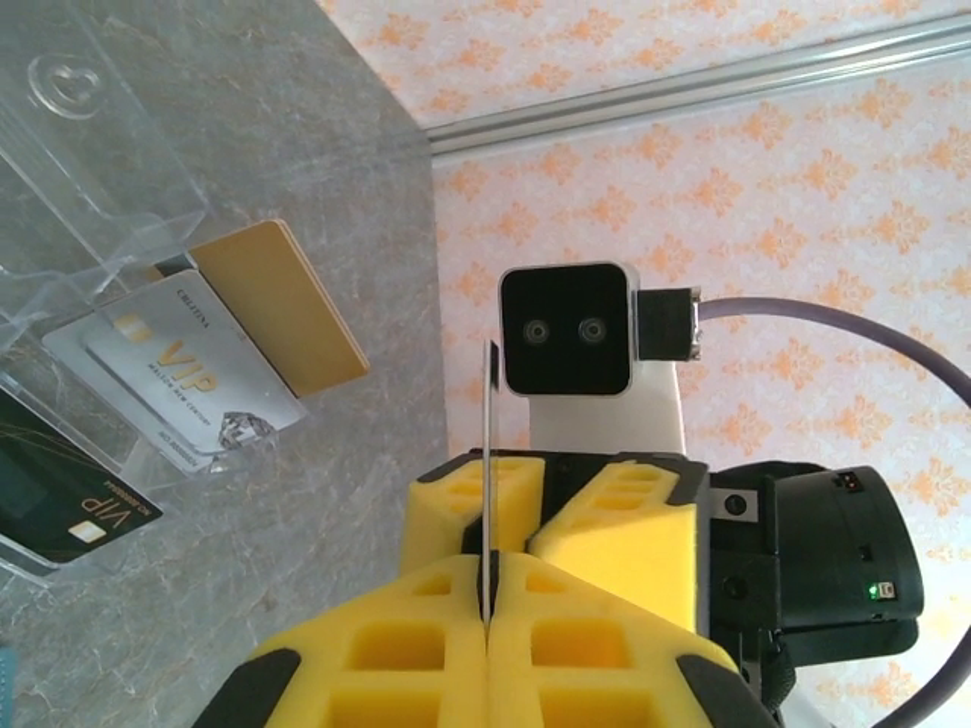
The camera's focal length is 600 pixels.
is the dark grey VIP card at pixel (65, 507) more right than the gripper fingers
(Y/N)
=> N.
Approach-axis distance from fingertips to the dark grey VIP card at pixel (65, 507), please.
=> Approx. 104 mm.
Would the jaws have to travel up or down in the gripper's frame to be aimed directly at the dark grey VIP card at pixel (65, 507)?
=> Down.
